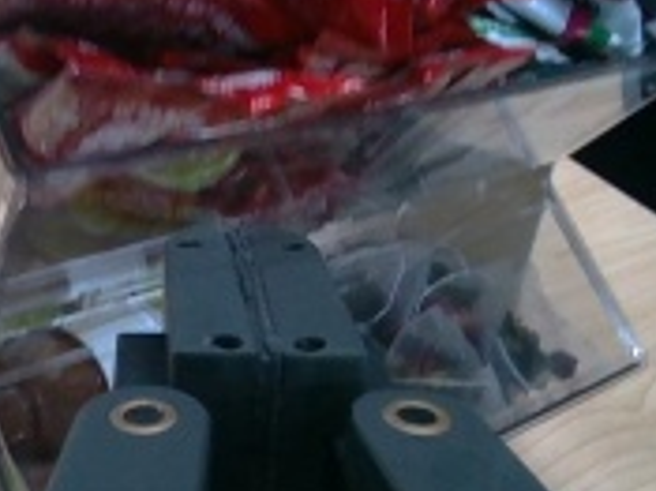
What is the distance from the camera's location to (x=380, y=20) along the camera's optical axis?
6.31 inches

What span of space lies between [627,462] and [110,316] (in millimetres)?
281

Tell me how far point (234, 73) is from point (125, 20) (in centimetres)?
2.2

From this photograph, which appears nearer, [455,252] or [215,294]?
[215,294]

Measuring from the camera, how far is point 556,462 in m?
0.408

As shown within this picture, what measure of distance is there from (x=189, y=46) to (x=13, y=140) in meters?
0.036

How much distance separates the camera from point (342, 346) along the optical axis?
8.9 centimetres

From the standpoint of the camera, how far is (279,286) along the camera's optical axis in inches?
4.05

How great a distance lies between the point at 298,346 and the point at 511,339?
0.942 feet

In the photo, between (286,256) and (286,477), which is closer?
(286,477)

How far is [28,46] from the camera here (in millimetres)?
126

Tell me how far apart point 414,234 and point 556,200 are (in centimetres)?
6.2

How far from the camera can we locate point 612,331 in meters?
0.357

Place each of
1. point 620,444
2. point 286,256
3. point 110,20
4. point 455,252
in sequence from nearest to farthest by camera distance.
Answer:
point 286,256 < point 110,20 < point 455,252 < point 620,444

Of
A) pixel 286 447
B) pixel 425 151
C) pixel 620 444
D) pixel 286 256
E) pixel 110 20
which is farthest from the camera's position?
pixel 620 444

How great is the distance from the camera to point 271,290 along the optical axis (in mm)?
101

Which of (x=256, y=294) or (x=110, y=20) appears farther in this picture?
(x=110, y=20)

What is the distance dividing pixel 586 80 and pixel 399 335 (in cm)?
12.3

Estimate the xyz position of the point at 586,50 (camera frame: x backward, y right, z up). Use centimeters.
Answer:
(-27.7, 7.8, 6.0)

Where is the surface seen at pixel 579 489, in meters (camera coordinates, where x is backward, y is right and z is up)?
(-0.398, 0.115, -0.114)

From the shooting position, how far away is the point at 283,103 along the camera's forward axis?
0.464 feet

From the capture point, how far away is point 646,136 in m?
1.444

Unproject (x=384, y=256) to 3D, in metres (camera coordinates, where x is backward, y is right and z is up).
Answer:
(-0.349, 0.022, -0.005)
